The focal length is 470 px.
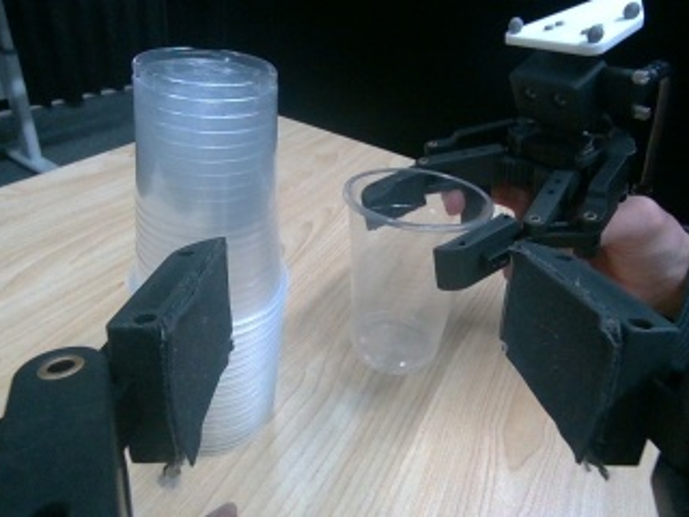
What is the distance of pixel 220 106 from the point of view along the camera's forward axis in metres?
0.15

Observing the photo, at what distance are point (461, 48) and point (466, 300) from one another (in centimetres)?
69.1

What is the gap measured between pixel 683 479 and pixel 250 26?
1.32 m

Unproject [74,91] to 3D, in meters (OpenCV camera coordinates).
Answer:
(-1.274, -0.787, 2.138)

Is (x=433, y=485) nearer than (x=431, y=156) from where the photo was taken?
Yes

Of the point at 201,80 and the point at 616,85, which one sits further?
the point at 616,85

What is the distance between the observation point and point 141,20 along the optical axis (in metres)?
2.32

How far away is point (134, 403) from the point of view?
0.07 meters

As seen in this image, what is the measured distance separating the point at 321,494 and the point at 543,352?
7.13 inches

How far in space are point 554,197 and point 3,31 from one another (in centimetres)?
175.1

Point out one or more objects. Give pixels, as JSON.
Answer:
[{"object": "single clear cup", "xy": [397, 300]}]

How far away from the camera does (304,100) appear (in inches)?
46.39

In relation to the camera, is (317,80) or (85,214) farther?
(317,80)

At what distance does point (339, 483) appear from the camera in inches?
9.34

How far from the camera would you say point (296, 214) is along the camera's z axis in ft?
1.49

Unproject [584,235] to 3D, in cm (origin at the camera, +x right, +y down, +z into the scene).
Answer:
(10.4, -1.0, 20.6)

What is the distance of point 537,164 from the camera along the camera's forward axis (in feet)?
0.83

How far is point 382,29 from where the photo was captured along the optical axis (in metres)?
0.99
